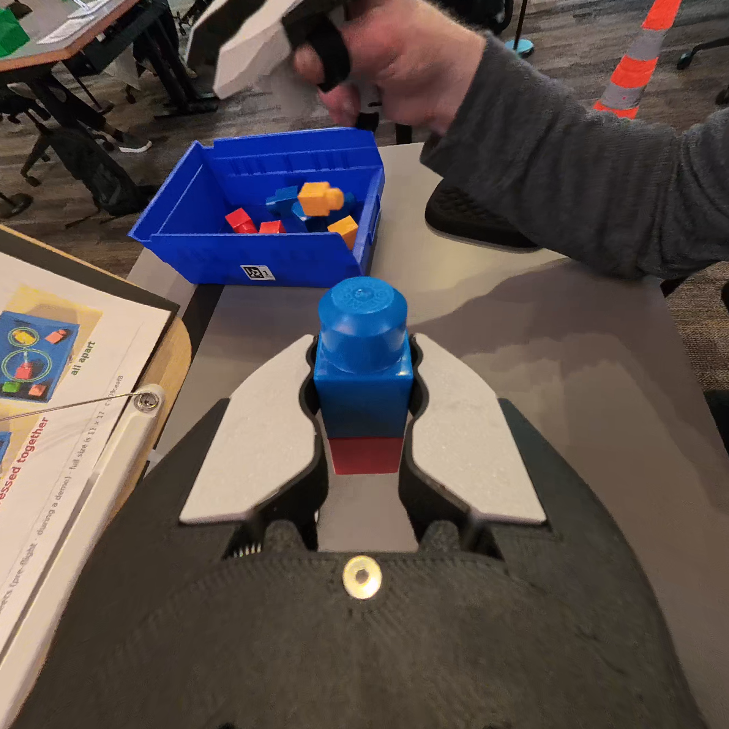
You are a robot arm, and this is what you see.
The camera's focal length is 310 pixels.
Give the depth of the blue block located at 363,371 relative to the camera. 3.7 in
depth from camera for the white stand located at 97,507 5.9 in
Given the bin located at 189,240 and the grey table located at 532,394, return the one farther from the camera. the bin
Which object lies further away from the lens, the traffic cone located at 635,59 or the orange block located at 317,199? the traffic cone
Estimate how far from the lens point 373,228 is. 16.9 in
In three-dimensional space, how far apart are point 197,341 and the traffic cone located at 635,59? 57.5 in
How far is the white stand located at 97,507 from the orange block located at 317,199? 16.2 in
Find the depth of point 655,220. 11.3 in
